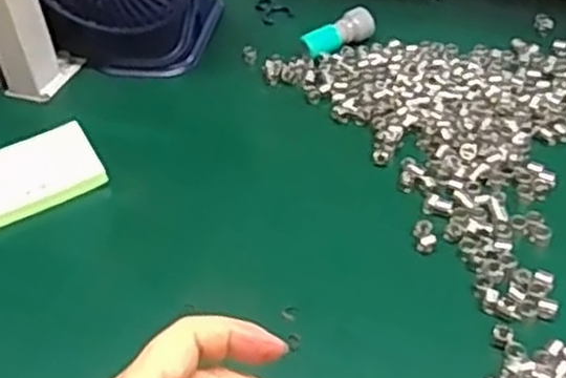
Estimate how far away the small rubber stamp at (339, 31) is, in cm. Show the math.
Edges: (306, 51), (373, 17)
Actual size ~ 5.9 cm
Apparent size = sqrt((373 - 306)**2 + (51 - 17)**2) = 75 px
Focal length ~ 800 px
Distance from the camera = focal length * actual size / apparent size = 800 * 5.9 / 75 = 62.9 cm
